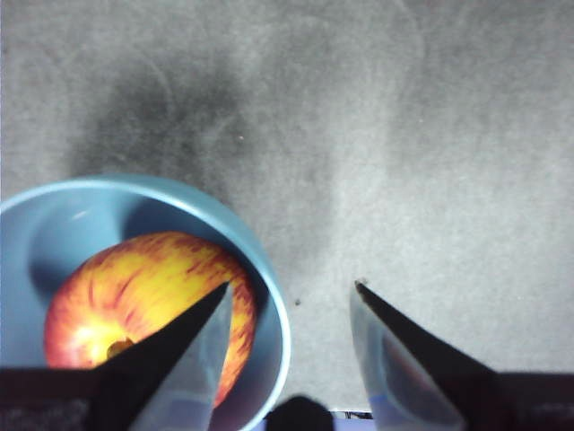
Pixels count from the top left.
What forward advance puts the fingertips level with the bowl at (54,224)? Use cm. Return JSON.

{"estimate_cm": 4.2}

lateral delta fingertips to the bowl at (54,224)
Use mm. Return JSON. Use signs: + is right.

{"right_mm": -100}

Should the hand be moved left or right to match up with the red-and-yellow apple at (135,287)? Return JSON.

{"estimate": "left"}

